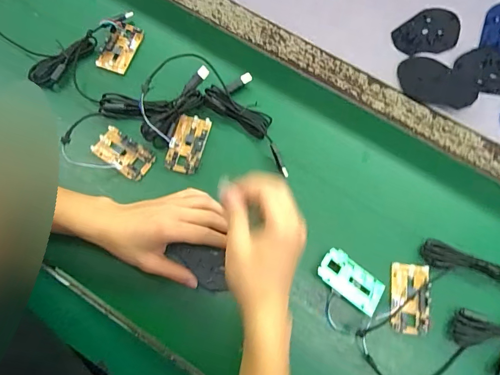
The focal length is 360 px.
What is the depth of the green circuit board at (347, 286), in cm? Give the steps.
Edge pixels: (322, 258), (378, 303)
Real size ≈ 8.3 cm
Size in the image = sqrt((378 - 322)^2 + (303 - 258)^2) = 72 px
Distance = focal length * real size / size in the image = 360 * 8.3 / 72 = 41.5 cm
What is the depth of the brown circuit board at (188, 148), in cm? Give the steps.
Edge pixels: (196, 115), (177, 172)
Real size ≈ 7.9 cm
Size in the image = sqrt((196 - 177)^2 + (172 - 115)^2) = 60 px
Distance = focal length * real size / size in the image = 360 * 7.9 / 60 = 47.4 cm
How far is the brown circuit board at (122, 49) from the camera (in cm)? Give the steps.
Edge pixels: (132, 24), (108, 70)
Real size ≈ 7.6 cm
Size in the image = sqrt((132 - 108)^2 + (70 - 24)^2) = 52 px
Distance = focal length * real size / size in the image = 360 * 7.6 / 52 = 52.6 cm
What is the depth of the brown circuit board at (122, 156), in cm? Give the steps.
Edge pixels: (99, 136), (148, 171)
Real size ≈ 8.0 cm
Size in the image = sqrt((148 - 99)^2 + (171 - 136)^2) = 60 px
Distance = focal length * real size / size in the image = 360 * 8.0 / 60 = 48.0 cm
